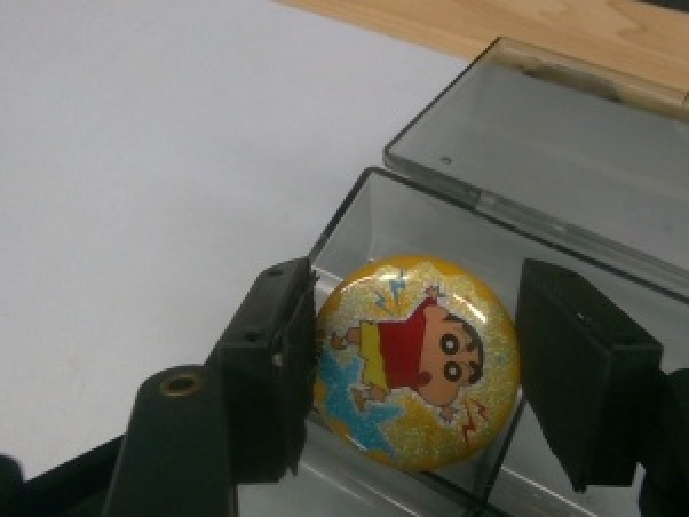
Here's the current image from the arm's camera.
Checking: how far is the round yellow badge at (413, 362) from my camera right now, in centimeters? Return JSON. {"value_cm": 8.5}
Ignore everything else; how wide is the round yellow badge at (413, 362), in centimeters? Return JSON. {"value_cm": 3.5}
